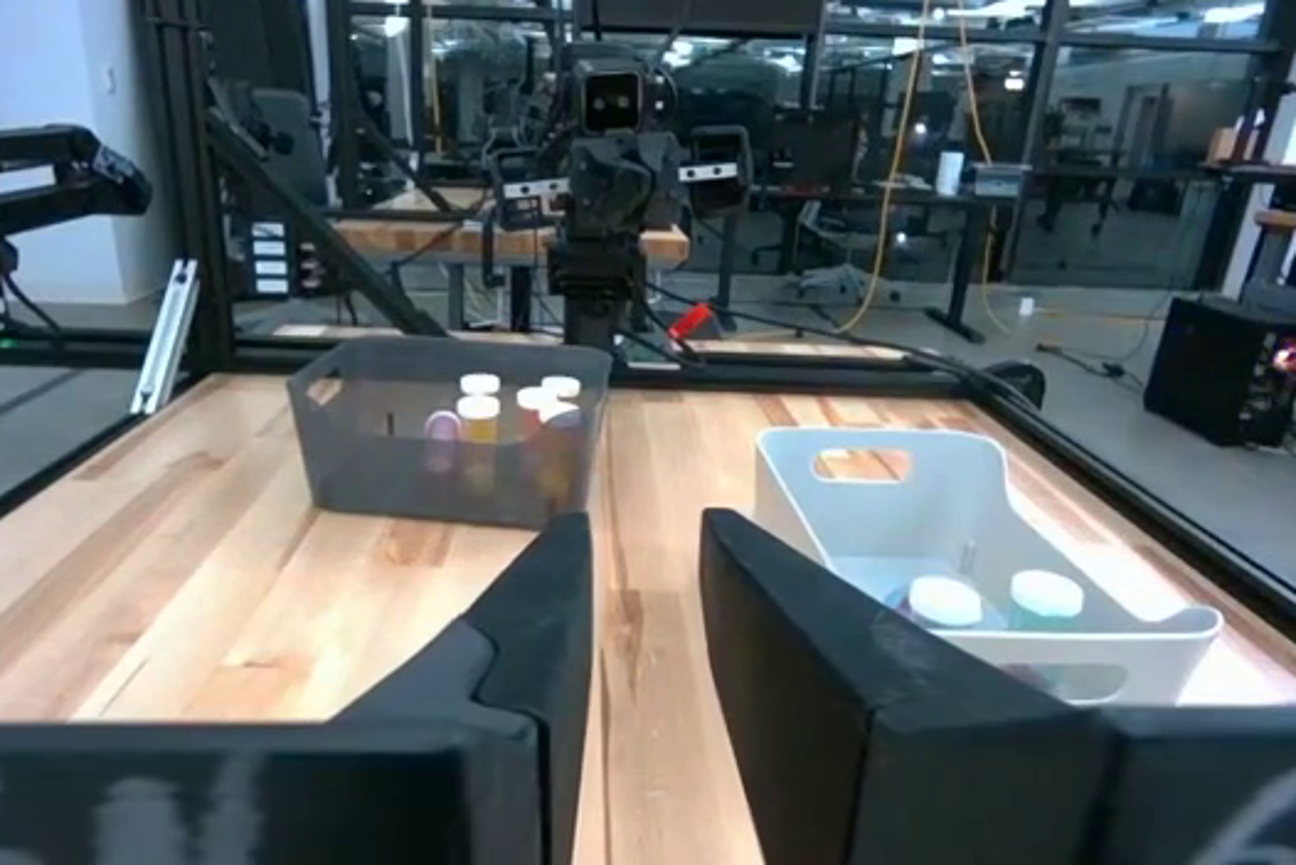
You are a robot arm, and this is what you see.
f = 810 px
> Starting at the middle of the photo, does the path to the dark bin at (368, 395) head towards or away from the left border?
Towards
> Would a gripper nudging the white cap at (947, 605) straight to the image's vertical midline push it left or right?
Left
